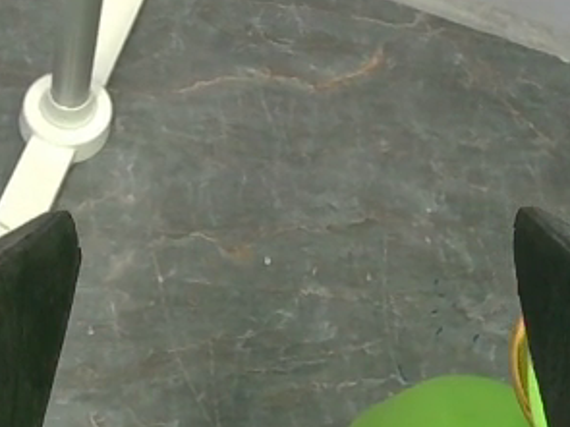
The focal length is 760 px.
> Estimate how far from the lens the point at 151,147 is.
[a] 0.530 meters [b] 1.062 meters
a
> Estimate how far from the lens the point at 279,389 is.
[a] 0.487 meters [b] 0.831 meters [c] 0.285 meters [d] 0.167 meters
a
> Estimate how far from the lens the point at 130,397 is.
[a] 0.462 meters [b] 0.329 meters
a
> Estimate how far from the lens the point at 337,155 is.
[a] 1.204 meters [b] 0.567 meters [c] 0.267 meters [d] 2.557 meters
b
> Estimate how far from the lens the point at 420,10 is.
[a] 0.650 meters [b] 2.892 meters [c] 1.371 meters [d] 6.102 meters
a
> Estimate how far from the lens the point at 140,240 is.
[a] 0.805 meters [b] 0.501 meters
b
